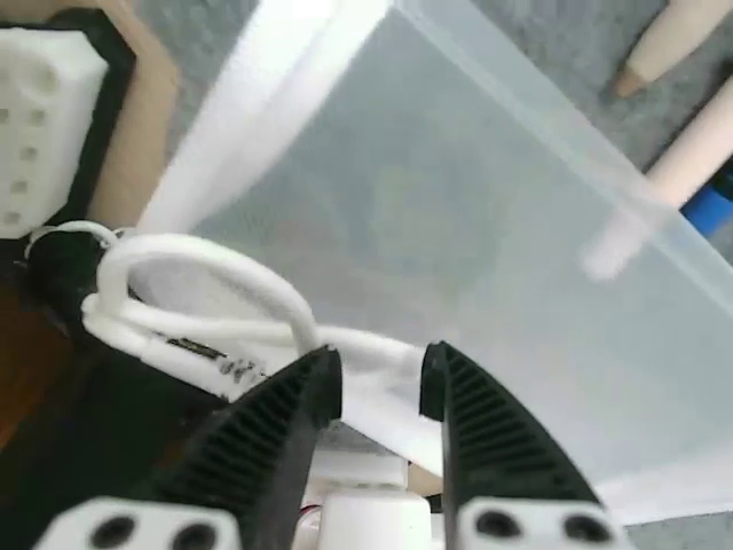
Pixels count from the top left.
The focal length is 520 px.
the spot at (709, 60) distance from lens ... 4.9 in.
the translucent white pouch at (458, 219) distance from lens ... 6.2 in.
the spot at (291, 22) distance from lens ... 4.9 in.
